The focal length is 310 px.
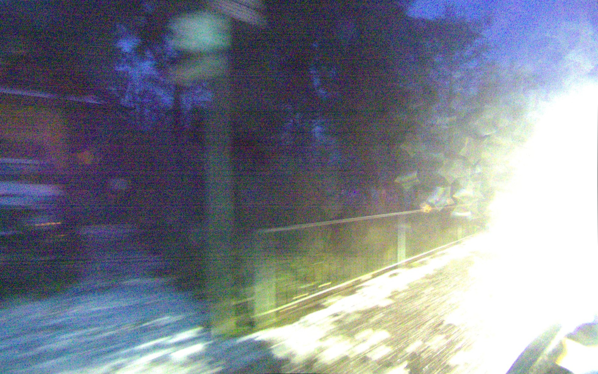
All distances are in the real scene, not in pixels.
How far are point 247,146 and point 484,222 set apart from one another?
22.8 feet

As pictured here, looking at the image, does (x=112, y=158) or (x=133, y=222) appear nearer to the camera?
(x=133, y=222)

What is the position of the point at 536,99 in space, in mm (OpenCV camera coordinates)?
(37237, -12403, 47598)

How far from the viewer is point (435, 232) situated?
6237 millimetres

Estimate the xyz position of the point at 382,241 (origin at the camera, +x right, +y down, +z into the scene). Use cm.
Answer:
(614, 390, 2177)

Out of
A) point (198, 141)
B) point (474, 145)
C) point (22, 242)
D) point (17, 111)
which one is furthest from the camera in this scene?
point (474, 145)

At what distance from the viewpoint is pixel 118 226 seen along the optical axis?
8047mm

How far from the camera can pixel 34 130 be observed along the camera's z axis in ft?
31.4

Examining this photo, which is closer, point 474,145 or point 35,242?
point 35,242

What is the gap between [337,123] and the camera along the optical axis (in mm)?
5074

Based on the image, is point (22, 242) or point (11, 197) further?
point (11, 197)

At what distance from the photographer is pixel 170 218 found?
419cm

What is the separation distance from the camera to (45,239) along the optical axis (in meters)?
3.61

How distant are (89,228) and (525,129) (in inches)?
2201

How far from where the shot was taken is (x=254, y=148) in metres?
8.08

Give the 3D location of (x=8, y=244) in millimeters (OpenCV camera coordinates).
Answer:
(-3193, 652, 3447)

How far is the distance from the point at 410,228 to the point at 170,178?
15.3ft

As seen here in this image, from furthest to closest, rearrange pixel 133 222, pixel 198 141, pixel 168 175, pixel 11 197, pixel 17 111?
pixel 17 111 → pixel 133 222 → pixel 198 141 → pixel 168 175 → pixel 11 197

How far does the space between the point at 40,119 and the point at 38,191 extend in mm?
7232

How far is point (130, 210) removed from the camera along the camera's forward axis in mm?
8718

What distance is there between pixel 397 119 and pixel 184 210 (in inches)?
163

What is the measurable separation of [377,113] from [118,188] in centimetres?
712

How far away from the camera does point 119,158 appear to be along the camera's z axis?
35.9ft
